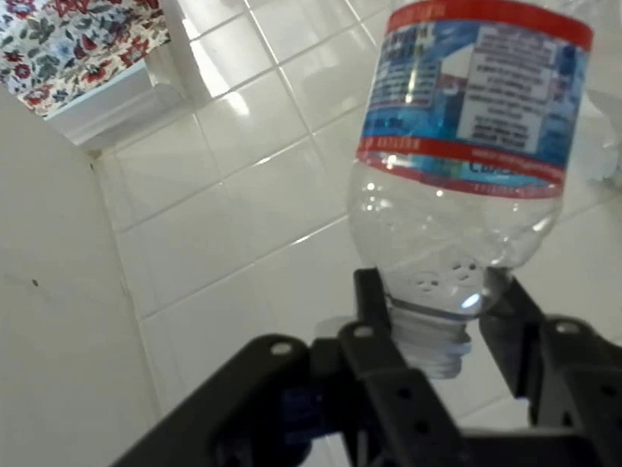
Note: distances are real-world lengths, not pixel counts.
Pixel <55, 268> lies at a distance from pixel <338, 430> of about 43 cm.
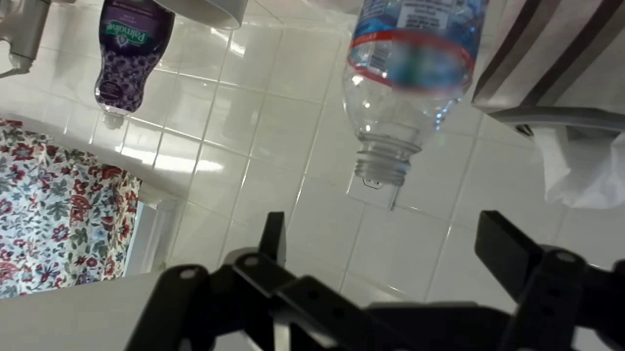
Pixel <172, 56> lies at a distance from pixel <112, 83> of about 20 cm.
